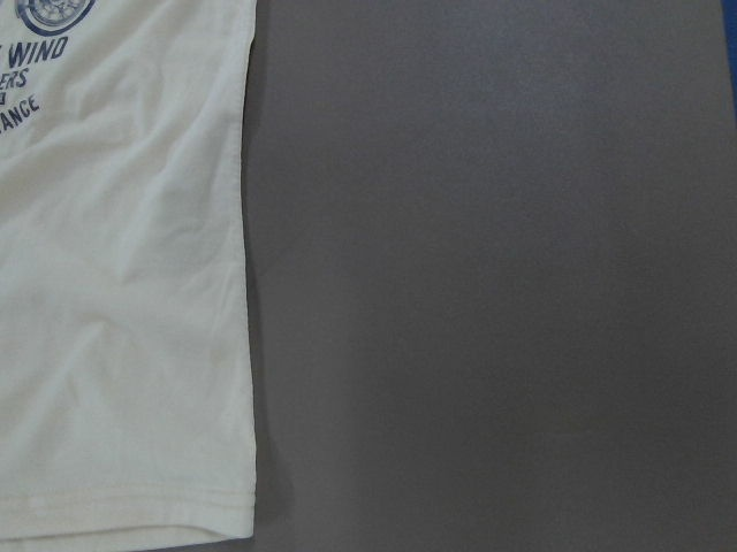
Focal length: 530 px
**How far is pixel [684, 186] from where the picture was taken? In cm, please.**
25.2 cm

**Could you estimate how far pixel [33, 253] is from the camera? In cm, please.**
28.9 cm

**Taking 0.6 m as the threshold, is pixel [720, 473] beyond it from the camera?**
no

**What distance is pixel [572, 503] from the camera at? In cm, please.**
23.8 cm

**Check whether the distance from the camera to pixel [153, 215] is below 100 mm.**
no

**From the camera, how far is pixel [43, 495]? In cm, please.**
26.9 cm

